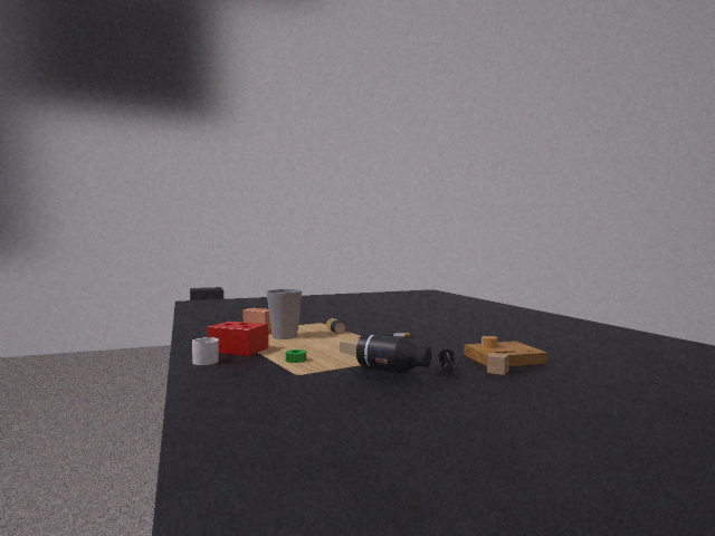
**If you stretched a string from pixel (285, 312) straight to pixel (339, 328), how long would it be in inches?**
4.9

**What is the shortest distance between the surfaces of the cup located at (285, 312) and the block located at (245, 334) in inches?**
2.8

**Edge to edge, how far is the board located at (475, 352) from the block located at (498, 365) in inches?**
0.2

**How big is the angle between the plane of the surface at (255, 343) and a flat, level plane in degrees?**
90

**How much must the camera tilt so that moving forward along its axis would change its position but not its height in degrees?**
3

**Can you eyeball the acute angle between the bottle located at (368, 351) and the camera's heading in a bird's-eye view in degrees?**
61

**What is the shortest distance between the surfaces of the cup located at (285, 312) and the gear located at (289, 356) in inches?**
6.1

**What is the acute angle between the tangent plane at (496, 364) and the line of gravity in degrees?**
0

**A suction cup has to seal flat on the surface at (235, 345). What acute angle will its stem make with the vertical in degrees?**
90

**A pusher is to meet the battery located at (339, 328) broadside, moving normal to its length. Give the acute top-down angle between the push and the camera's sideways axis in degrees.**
23

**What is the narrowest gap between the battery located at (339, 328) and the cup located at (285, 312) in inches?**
2.8

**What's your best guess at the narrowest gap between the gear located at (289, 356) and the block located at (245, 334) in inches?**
2.9

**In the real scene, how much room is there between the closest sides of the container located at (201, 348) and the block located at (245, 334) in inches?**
1.5

